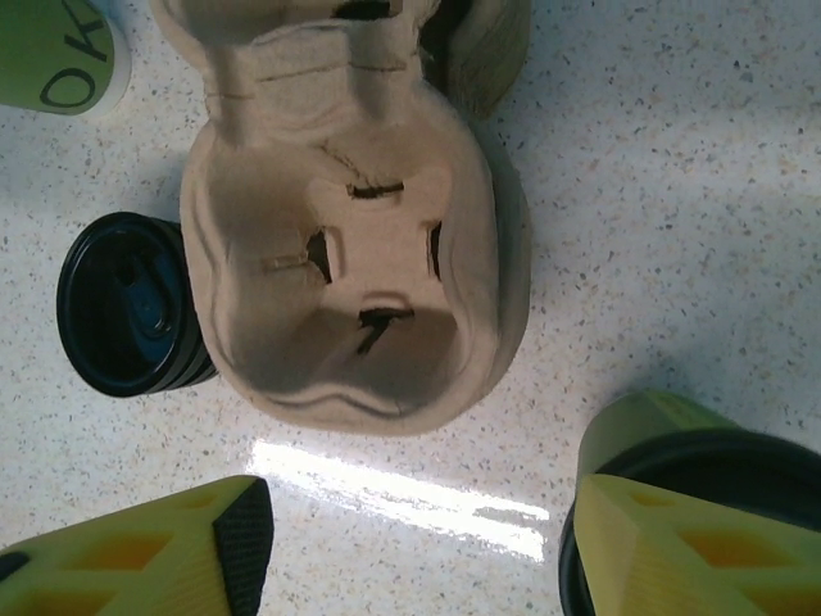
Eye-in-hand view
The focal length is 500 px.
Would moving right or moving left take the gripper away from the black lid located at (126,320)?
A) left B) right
B) right
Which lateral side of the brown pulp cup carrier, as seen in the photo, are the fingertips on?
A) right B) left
A) right
